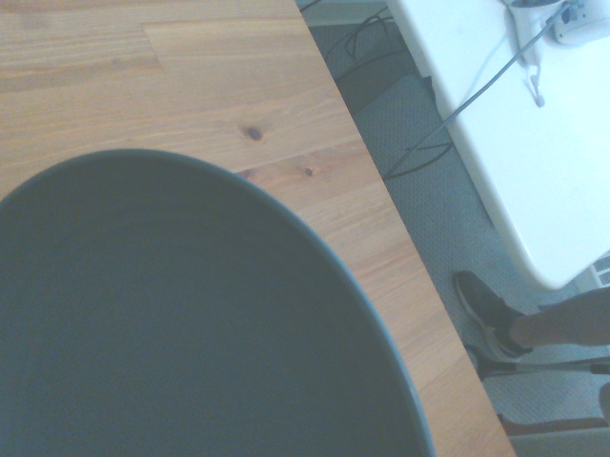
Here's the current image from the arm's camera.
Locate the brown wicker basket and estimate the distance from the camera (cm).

Can't see any brown wicker basket

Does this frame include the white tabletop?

Yes

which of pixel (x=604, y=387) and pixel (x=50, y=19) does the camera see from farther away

Pixel (x=604, y=387)

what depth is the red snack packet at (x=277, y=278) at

Can't see any red snack packet

